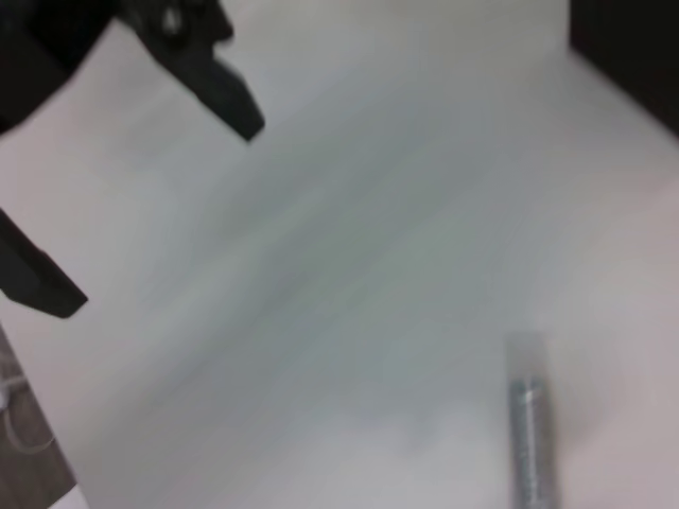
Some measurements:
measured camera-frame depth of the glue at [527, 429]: 0.234 metres
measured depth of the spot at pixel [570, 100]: 0.266 metres
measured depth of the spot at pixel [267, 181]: 0.297 metres
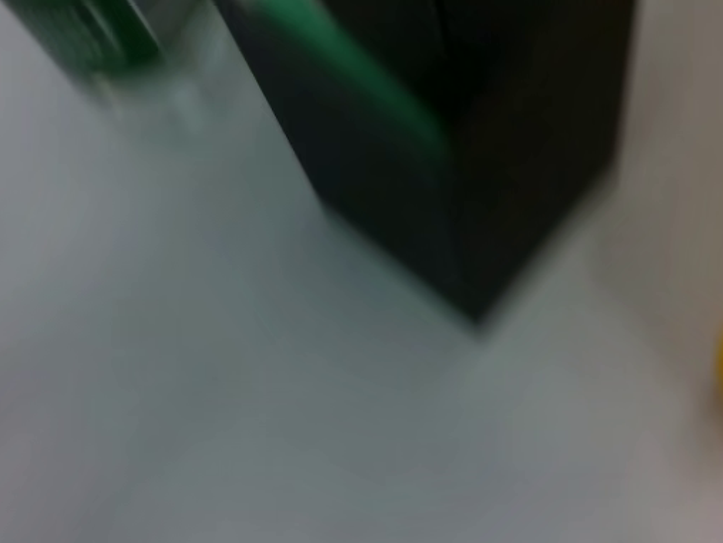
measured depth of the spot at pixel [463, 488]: 0.262 metres
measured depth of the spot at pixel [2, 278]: 0.324 metres
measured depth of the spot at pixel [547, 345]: 0.274 metres
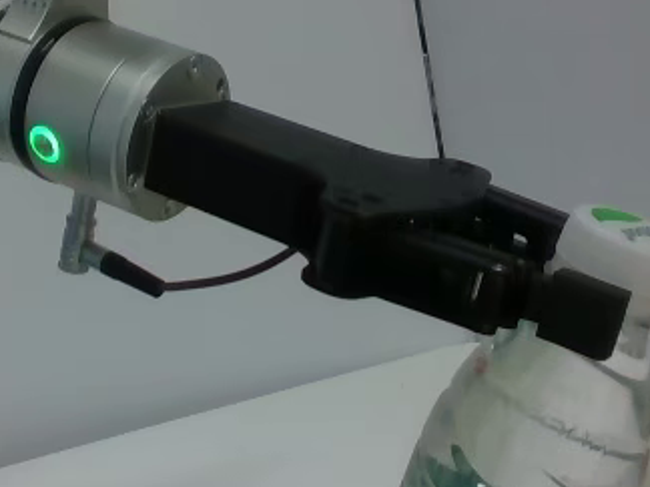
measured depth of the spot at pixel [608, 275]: 0.353 metres
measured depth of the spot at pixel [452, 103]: 0.937 metres
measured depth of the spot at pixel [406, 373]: 0.903 metres
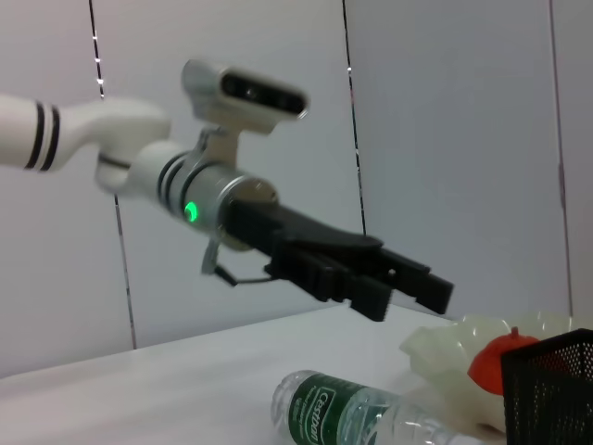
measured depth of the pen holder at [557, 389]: 0.296 metres
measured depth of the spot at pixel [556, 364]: 0.348 metres
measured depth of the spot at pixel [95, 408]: 0.613 metres
